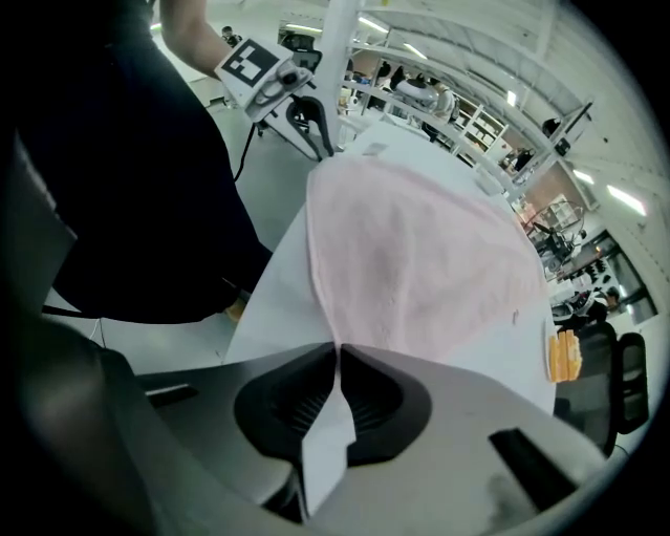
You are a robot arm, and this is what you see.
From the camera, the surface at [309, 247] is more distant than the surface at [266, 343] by 4.0 centimeters.
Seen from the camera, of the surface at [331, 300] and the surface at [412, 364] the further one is the surface at [331, 300].
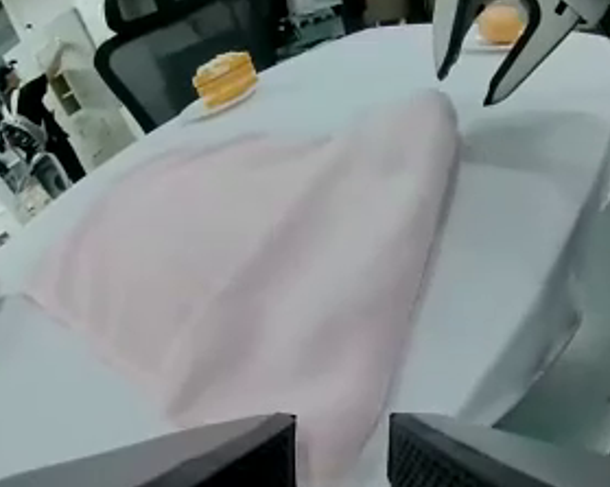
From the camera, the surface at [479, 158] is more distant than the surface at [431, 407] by 11.4 centimeters.
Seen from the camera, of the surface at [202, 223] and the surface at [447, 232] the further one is the surface at [202, 223].
